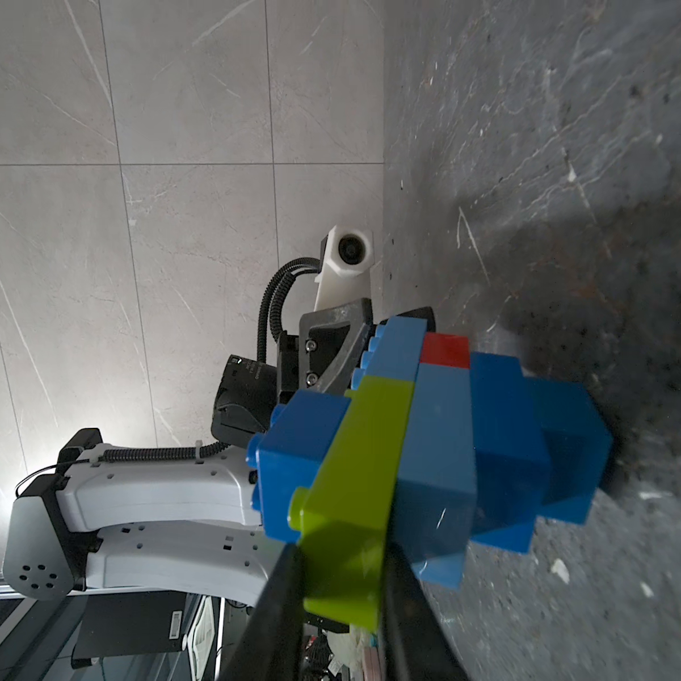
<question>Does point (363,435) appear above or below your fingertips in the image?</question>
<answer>above</answer>
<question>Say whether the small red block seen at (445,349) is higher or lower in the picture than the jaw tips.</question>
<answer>higher</answer>
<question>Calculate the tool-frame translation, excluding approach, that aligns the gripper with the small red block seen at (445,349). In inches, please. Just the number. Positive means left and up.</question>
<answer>-1.3, 1.0</answer>
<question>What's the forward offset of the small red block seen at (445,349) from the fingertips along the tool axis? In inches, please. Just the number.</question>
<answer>2.3</answer>
